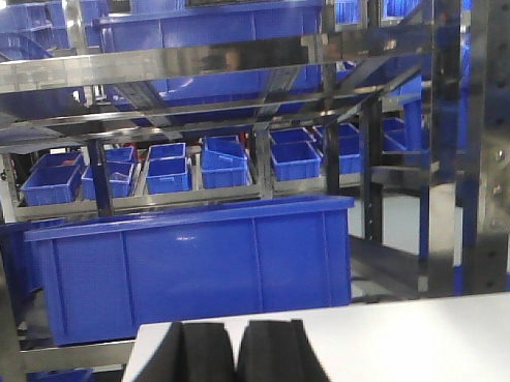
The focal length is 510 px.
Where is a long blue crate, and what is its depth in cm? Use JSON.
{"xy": [197, 265], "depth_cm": 73.3}
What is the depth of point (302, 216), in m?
0.724
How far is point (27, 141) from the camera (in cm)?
118.9
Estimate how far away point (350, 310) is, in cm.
65.8
